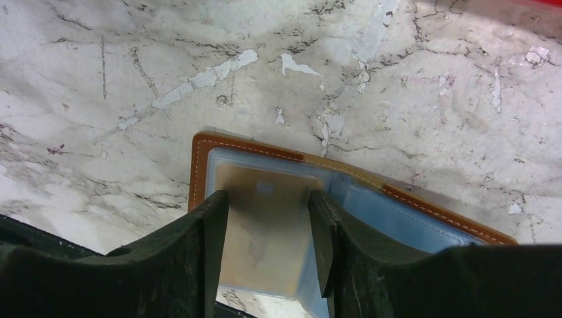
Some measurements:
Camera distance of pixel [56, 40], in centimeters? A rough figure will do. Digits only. 15
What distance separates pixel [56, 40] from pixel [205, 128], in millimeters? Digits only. 87
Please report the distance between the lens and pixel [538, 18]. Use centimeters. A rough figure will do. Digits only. 11
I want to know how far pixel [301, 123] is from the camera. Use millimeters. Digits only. 142
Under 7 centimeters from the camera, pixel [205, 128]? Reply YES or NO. NO
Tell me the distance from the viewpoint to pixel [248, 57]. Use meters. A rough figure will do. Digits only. 0.13
